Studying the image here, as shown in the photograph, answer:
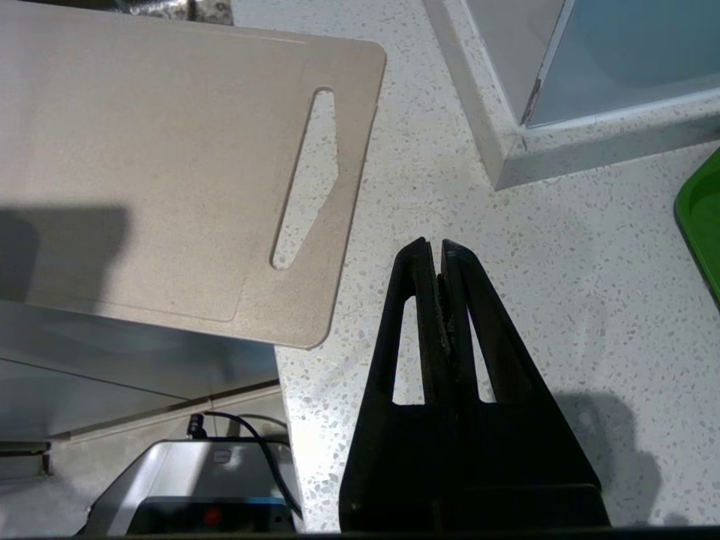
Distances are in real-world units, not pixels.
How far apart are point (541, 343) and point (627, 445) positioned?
7.7 centimetres

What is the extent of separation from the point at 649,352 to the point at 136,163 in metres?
0.386

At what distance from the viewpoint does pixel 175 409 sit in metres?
1.122

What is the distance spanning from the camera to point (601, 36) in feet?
0.779

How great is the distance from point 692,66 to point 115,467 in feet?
4.224

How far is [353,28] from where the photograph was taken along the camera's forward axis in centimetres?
40.5

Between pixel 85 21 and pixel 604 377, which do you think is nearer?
pixel 604 377

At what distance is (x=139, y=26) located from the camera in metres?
0.416

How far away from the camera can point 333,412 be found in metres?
0.296

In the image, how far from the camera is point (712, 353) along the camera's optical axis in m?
0.290

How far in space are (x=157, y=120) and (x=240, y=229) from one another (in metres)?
0.121

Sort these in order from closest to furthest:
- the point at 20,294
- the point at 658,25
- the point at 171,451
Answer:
the point at 658,25 → the point at 20,294 → the point at 171,451

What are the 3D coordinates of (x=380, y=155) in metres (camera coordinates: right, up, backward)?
(0.016, 0.086, -0.361)

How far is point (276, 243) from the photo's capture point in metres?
0.341

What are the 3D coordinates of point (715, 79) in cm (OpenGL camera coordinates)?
(23.0, 12.4, -29.3)

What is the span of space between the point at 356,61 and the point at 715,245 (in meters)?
0.301

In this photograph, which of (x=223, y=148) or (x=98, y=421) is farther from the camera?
(x=98, y=421)

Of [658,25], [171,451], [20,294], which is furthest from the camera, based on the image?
[171,451]

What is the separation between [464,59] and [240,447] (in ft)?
2.918

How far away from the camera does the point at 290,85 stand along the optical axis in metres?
0.388

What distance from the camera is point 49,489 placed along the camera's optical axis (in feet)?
3.702

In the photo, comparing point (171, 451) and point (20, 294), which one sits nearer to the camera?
point (20, 294)

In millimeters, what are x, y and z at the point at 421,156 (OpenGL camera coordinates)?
(46, 85, -358)
